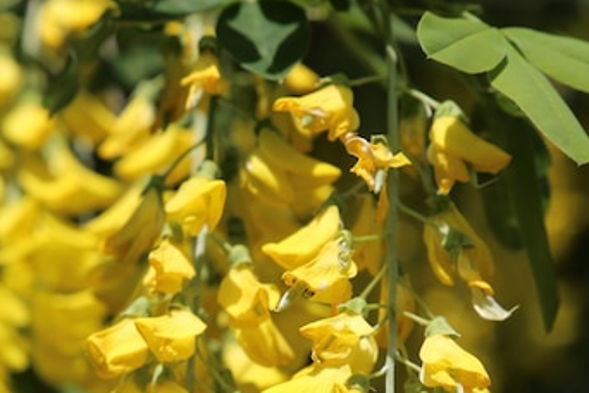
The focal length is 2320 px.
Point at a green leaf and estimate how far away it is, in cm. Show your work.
Position in the image: (529, 207)
Opposite edges: (512, 116), (548, 331)
Apparent size = √((548 − 512)² + (331 − 116)²) = 218 px
True size ≈ 5.1 cm
Distance from the camera = focal length × true size / apparent size = 2320 × 5.1 / 218 = 54.3 cm
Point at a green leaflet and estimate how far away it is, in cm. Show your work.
Position in the image: (264, 35)
Opposite edges: (217, 24), (309, 43)
Apparent size = √((309 − 217)² + (43 − 24)²) = 94 px
True size ≈ 2.2 cm
Distance from the camera = focal length × true size / apparent size = 2320 × 2.2 / 94 = 54.3 cm
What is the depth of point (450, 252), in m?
0.51
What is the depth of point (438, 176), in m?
0.52
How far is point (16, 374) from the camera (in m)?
0.69
